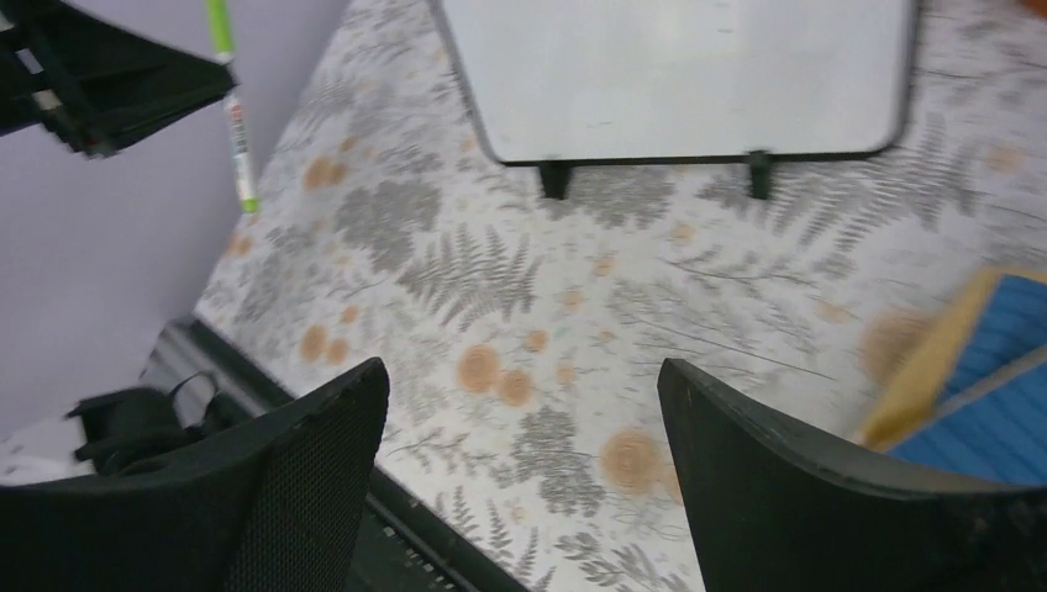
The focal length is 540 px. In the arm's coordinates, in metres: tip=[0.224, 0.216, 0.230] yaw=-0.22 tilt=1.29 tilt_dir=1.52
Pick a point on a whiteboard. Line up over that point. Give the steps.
Whiteboard: at (609, 79)
Going straight down, the gripper lands at: (714, 441)
Error right in the image ≈ -0.020 m
Error up in the image ≈ 0.229 m
Image right, in the arm's axes = (cos(yaw), sin(yaw)) = (cos(-0.22), sin(-0.22)) = (0.976, -0.218)
Image up, in the arm's axes = (-sin(yaw), cos(yaw)) = (0.218, 0.976)
Move = error right · image right + error up · image up = -0.020 · (0.976, -0.218) + 0.229 · (0.218, 0.976) = (0.030, 0.228) m
Goal = tip + move = (0.224, 0.216) + (0.030, 0.228) = (0.254, 0.444) m
Distance to move = √(0.030² + 0.228²) = 0.230 m
Lined up already (within 0.02 m)? 0.230 ≥ 0.02, so no
